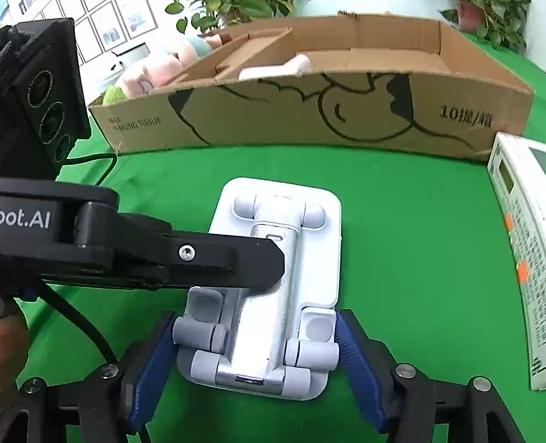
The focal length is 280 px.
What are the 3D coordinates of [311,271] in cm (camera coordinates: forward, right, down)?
(13.7, 1.9, 2.5)

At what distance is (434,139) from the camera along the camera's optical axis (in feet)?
0.648

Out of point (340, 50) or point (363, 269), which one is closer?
point (363, 269)

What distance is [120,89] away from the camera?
11.35 inches

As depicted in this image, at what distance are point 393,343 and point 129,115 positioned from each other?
1.026ft

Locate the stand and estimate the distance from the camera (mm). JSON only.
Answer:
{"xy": [303, 216], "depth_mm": 147}

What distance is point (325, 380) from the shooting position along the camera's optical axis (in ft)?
0.368

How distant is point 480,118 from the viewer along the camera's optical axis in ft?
0.545

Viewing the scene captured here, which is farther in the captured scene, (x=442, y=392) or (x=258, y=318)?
(x=258, y=318)

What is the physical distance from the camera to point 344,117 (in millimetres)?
211

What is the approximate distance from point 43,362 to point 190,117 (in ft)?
0.833

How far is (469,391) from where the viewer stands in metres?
0.061

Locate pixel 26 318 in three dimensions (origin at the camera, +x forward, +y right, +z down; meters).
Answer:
(0.172, -0.226, 0.085)

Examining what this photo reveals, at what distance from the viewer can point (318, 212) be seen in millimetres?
146

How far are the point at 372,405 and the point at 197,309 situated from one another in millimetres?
88

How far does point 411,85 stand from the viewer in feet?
0.559

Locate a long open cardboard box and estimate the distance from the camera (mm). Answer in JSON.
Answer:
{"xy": [348, 115], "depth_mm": 208}

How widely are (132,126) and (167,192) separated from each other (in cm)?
10.6

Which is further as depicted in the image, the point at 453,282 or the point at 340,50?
the point at 340,50
